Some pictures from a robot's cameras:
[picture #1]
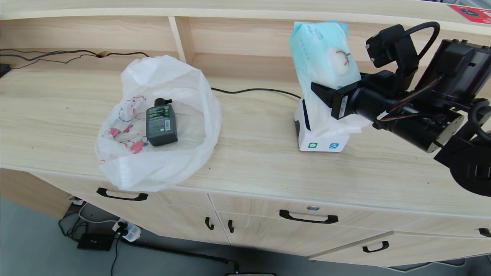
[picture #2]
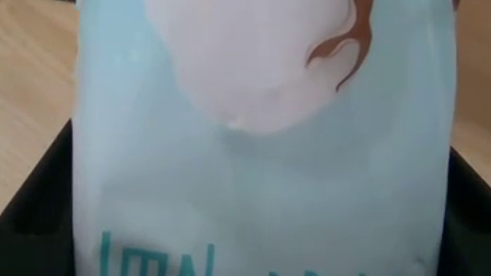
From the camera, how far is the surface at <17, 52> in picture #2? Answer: 28.2 centimetres
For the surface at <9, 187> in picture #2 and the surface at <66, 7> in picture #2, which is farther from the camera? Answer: the surface at <66, 7> in picture #2
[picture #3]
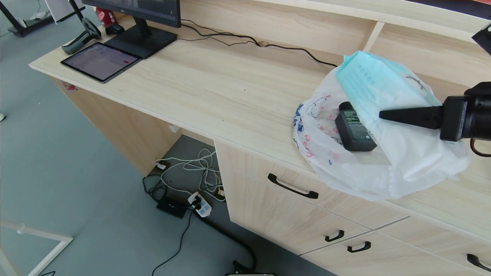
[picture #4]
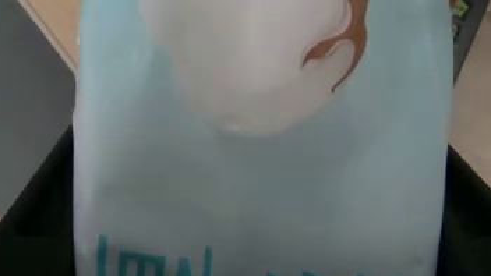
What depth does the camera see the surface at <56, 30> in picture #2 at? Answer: 29.7 centimetres
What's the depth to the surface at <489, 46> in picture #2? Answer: 35.3 centimetres
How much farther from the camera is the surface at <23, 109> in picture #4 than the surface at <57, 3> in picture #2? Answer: 98.5 centimetres
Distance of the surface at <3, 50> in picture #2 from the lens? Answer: 28.1 centimetres
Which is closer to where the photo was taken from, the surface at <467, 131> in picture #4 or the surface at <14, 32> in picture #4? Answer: the surface at <467, 131> in picture #4
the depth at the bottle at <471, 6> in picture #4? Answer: 23.5 centimetres
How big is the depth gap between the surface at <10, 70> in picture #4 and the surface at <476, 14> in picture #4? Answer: 108.9 centimetres
